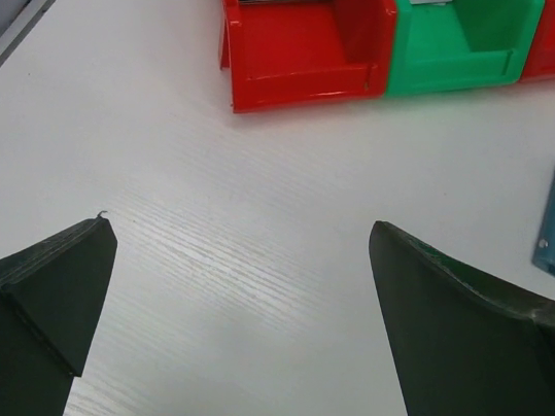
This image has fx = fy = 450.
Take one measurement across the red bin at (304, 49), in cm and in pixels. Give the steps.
Real size ≈ 12.1 cm
Opposite edges: (223, 19), (393, 0)
Size in the image = √((393 - 223)² + (19 - 0)²) = 171 px
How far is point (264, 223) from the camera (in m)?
0.329
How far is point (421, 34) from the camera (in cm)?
40.0
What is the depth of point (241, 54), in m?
0.303
